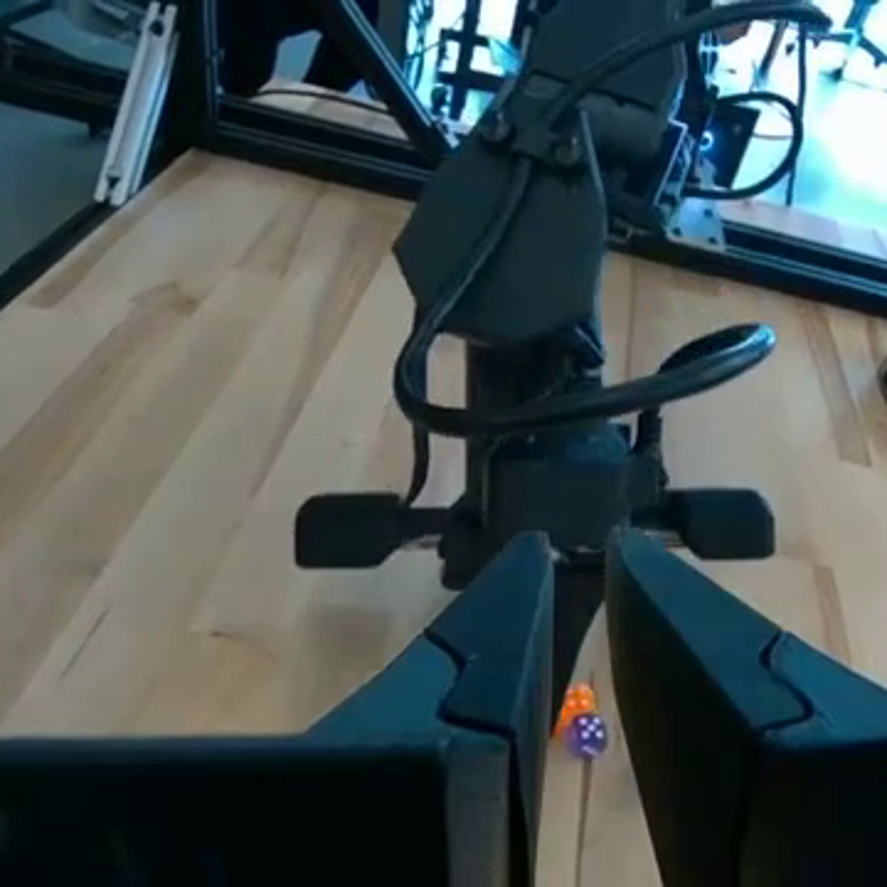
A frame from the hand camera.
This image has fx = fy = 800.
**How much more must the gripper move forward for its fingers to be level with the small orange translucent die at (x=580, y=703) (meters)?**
0.187 m

